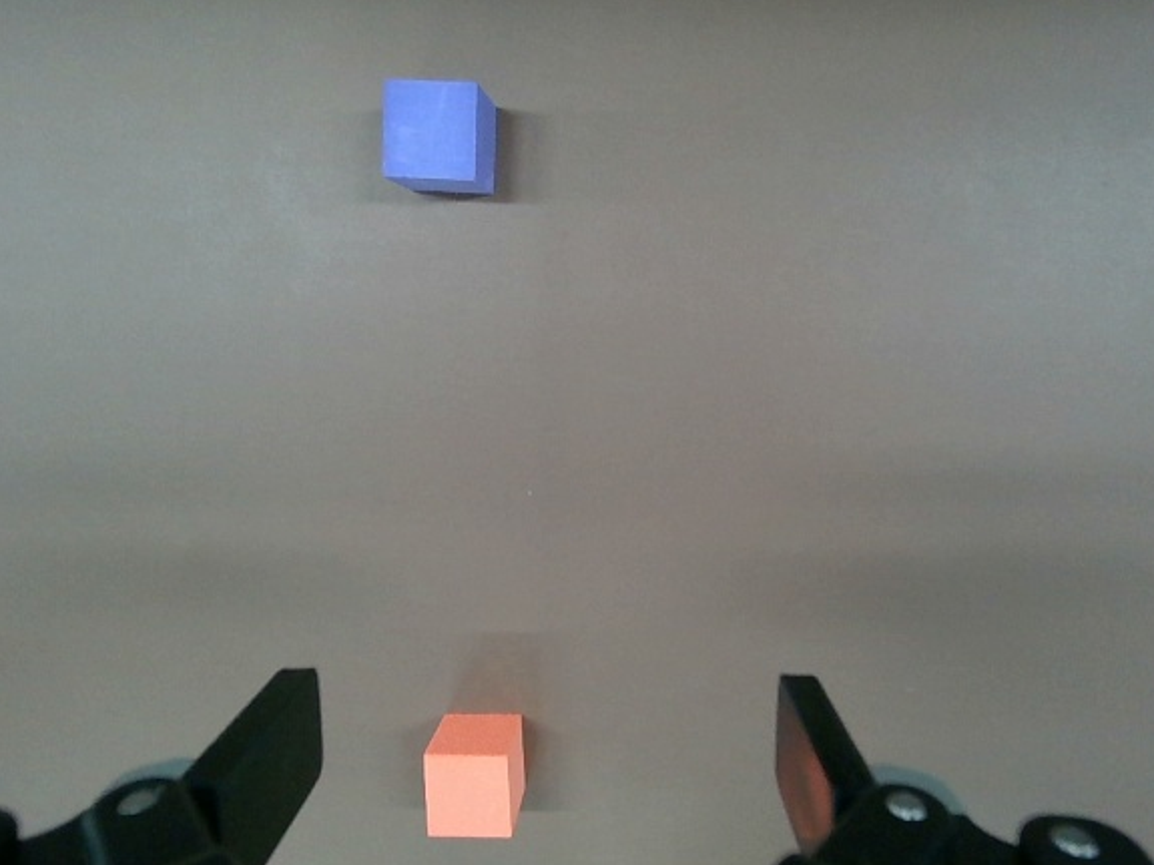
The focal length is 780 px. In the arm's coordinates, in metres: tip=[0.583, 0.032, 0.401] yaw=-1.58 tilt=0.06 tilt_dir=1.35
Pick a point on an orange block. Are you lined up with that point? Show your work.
Orange block: pixel (476, 775)
Where the gripper would land: (618, 431)
Offset right in the picture ≈ -0.101 m
Offset up in the picture ≈ -0.238 m
Picture right, in the arm's axes = (cos(yaw), sin(yaw)) = (cos(-1.58), sin(-1.58)) = (-0.009, -1.000)
Picture up, in the arm's axes = (-sin(yaw), cos(yaw)) = (1.000, -0.009)
Move = offset right × picture right + offset up × picture up = -0.101 × (-0.009, -1.000) + (-0.238) × (1.000, -0.009) = (-0.237, 0.103) m
New position = tip + move = (0.583, 0.032) + (-0.237, 0.103) = (0.346, 0.135) m
Length of the move = √((-0.237)² + 0.103²) = 0.258 m
Lined up (within 0.02 m)? 0.258 ≥ 0.02, so no
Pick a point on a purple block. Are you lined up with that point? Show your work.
Purple block: pixel (438, 135)
Where the gripper would land: (618, 431)
Offset right in the picture ≈ -0.109 m
Offset up in the picture ≈ 0.196 m
Picture right, in the arm's axes = (cos(yaw), sin(yaw)) = (cos(-1.58), sin(-1.58)) = (-0.009, -1.000)
Picture up, in the arm's axes = (-sin(yaw), cos(yaw)) = (1.000, -0.009)
Move = offset right × picture right + offset up × picture up = -0.109 × (-0.009, -1.000) + 0.196 × (1.000, -0.009) = (0.197, 0.107) m
New position = tip + move = (0.583, 0.032) + (0.197, 0.107) = (0.780, 0.139) m
Length of the move = √(0.197² + 0.107²) = 0.224 m
Lined up (within 0.02 m)? 0.224 ≥ 0.02, so no
